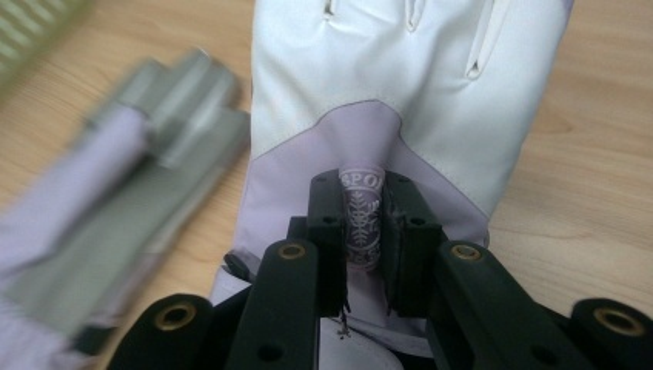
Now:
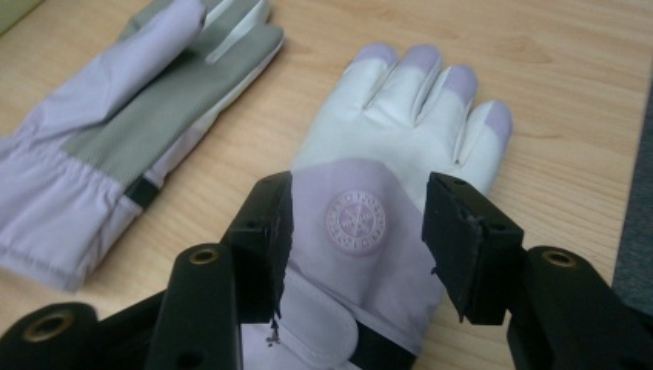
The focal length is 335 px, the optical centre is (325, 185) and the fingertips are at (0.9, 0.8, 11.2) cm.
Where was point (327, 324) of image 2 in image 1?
out of view
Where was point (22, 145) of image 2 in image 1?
out of view
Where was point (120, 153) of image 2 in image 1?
[63, 297]
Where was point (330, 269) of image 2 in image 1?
out of view
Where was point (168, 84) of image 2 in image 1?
[119, 203]
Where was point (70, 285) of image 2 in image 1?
out of view
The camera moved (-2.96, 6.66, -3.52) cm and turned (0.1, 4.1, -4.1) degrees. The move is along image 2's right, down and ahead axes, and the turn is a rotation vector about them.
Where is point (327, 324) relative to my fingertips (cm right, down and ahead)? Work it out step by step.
In image 1: out of view, so can't triangulate
Estimated depth: about 14.6 cm
Right of the camera = (x - centre x) * depth / focal length = (327 - 325) * 14.6 / 335 = 0.1 cm
Down from the camera = (y - centre y) * depth / focal length = (324 - 185) * 14.6 / 335 = 6.1 cm
Offset = (right, down, depth) - fingertips = (0.1, 6.1, 14.6) - (0.9, 0.8, 11.2) = (-0.8, 5.3, 3.4) cm
Between the fingers? no
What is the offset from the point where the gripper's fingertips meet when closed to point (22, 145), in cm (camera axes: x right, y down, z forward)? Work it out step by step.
In image 1: out of view, so can't triangulate
Estimated depth: about 19.8 cm
Right of the camera: about -18.1 cm
Down from the camera: about -2.4 cm
Offset = (right, down, depth) - fingertips = (-18.1, -2.4, 19.8) - (0.9, 0.8, 11.2) = (-19.0, -3.2, 8.6) cm
Between the fingers? no
